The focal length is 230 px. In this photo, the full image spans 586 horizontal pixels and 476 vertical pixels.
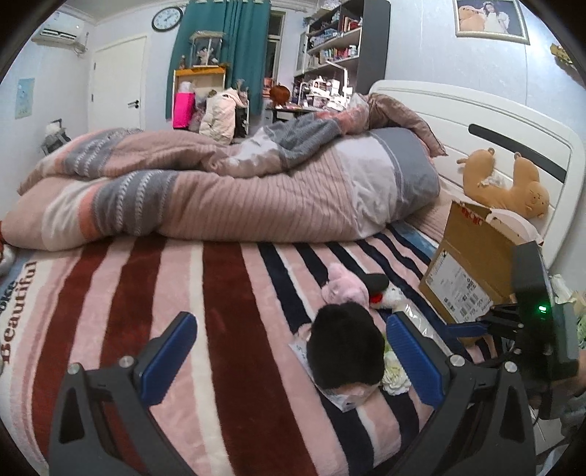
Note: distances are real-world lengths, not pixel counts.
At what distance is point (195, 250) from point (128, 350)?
0.227 m

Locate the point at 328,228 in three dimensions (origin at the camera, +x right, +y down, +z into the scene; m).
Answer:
(0.071, -0.038, 0.434)

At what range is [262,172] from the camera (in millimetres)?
531

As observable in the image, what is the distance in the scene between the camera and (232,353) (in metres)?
0.236

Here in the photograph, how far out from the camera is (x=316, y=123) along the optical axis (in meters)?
0.517

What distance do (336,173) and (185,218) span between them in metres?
0.335

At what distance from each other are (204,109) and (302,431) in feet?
8.862

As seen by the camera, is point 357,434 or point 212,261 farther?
point 212,261

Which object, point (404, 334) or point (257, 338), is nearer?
point (404, 334)

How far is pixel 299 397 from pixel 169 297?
8.83 inches

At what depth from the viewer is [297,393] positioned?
205 mm

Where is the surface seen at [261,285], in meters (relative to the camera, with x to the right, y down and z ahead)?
(-0.047, 0.058, 0.341)

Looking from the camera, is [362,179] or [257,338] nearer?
[257,338]

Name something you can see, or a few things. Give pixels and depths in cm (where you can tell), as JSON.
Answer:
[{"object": "black hat", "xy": [381, 289], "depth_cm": 31.7}, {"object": "pink plush", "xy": [344, 289], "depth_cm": 27.1}, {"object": "brown bear plush", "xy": [516, 188]}, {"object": "rumpled duvet", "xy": [220, 198], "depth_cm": 37.4}, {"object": "striped blanket", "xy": [220, 293], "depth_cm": 31.5}, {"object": "open cardboard box", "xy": [469, 264], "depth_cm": 25.6}]

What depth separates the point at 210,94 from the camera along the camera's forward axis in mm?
2108

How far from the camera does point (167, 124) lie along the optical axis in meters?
2.231

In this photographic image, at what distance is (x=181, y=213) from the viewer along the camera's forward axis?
372mm

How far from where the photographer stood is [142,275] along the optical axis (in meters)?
0.311
